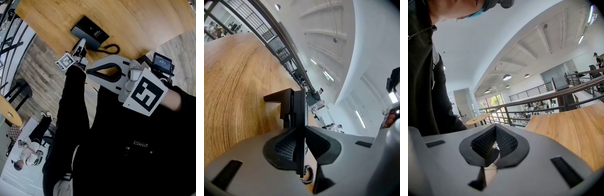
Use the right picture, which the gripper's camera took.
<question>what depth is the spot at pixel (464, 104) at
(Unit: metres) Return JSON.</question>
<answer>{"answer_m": 3.534}</answer>
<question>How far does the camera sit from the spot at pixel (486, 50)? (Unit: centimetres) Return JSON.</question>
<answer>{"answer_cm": 134.4}</answer>
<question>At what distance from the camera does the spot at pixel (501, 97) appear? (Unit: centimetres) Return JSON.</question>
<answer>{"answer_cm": 729.0}</answer>
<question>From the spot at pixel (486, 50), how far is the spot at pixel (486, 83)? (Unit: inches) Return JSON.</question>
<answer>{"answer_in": 180.7}</answer>
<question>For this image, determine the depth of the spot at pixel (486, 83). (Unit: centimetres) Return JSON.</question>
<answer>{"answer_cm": 568.1}</answer>
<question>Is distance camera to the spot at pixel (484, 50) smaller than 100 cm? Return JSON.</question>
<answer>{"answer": false}</answer>
